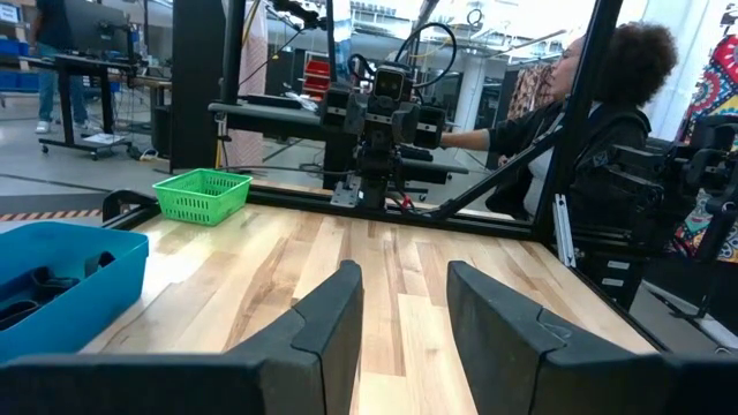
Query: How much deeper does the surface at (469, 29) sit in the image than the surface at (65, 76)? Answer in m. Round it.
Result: 0.9 m
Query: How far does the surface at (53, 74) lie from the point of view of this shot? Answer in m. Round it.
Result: 3.8 m
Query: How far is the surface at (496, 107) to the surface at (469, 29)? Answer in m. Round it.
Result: 1.0 m
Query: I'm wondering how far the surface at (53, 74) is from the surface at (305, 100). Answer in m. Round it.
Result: 4.0 m
